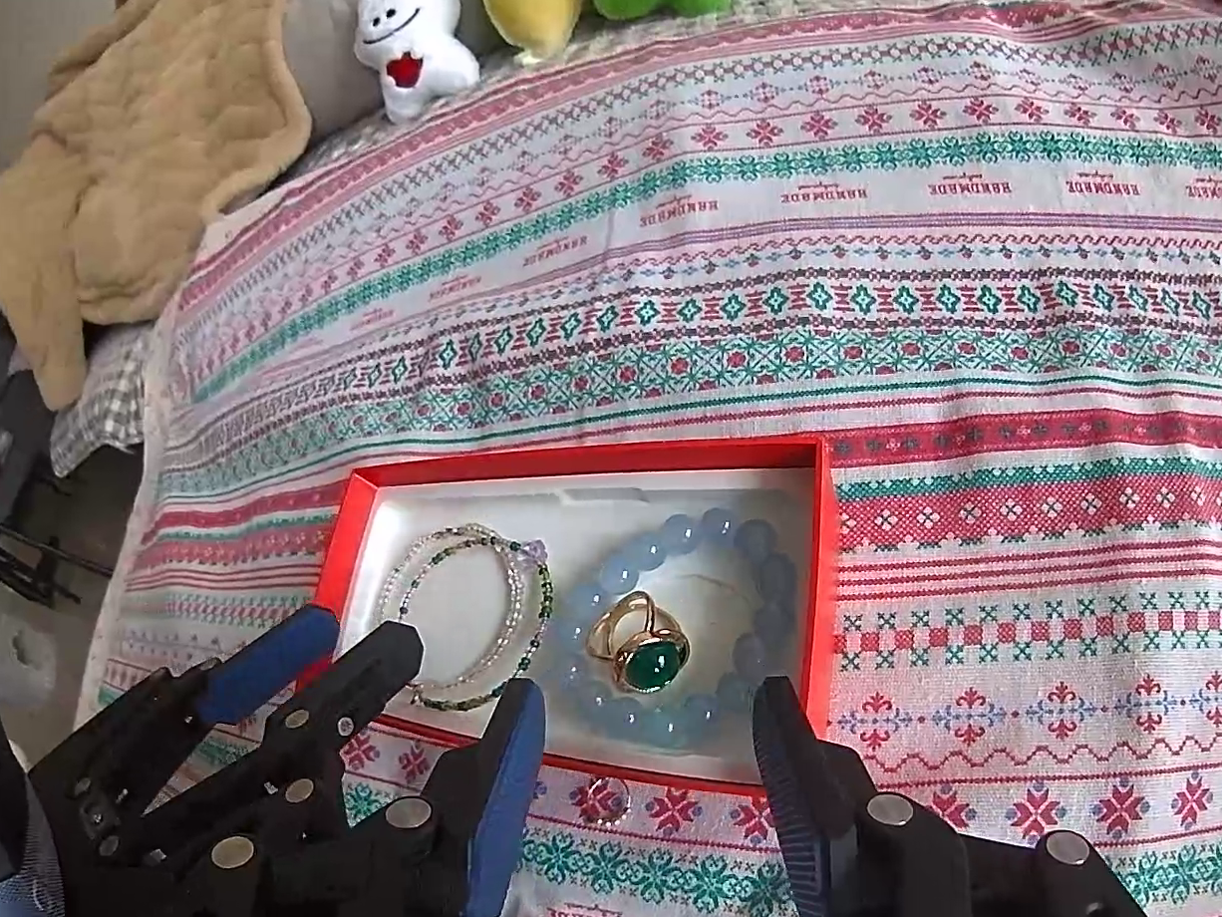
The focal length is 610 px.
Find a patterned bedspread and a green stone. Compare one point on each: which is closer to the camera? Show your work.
Patterned bedspread: pixel (1110, 300), depth ≈ 18.6 cm
Green stone: pixel (651, 669), depth ≈ 16.3 cm
Depths: 16.3 < 18.6
Answer: green stone
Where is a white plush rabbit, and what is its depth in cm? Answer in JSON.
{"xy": [408, 53], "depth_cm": 41.1}
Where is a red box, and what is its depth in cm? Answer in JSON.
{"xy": [723, 454], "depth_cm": 17.1}
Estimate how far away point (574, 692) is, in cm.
17.3
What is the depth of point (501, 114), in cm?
33.1
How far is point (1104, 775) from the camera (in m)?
0.134
